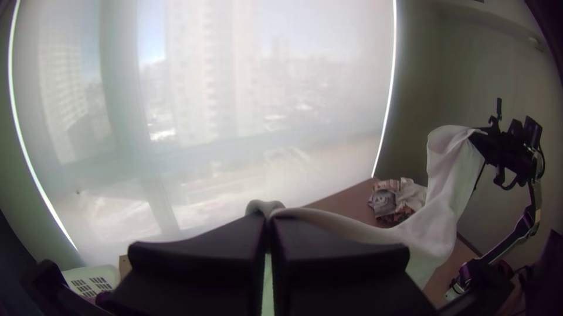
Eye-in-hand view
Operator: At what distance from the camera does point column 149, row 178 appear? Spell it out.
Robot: Sixty-nine centimetres.
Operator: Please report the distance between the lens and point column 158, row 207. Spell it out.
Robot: Seventy-six centimetres.
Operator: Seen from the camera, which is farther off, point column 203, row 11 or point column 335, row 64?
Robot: Point column 335, row 64.
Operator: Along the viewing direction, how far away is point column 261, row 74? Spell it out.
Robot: Seventy centimetres.
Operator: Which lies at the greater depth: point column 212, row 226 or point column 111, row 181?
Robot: Point column 212, row 226.
